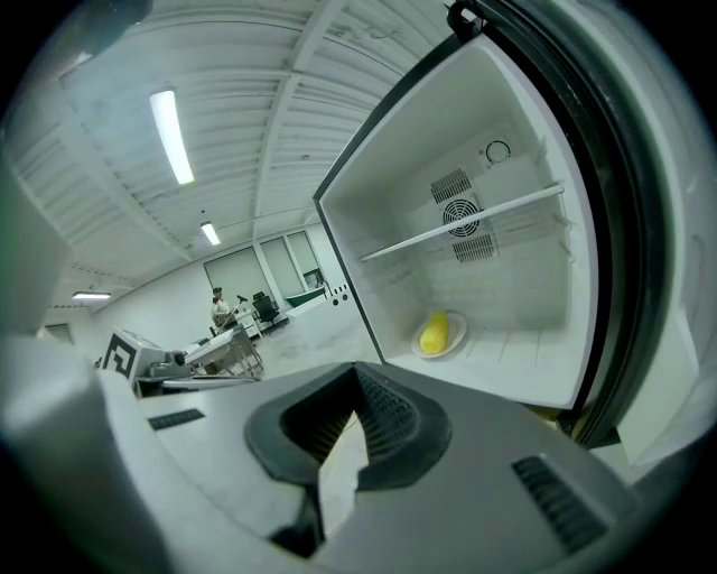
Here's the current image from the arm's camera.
**Question:** What's the depth to the corn? Use millimeters. Number only. If it isn't there, say "NOT_FOUND".
**Answer:** 329

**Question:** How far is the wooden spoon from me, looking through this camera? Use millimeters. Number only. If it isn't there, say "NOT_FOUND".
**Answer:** NOT_FOUND

**Question:** Determine whether pixel (264,139) is positioned at a distance of less than 1000 millimetres from the camera. True or false?
**Answer:** False.

**Question:** If I drew a straight line from pixel (462,148) to pixel (215,230), how long would it be? Use millimeters. Number only.
**Answer:** 4732

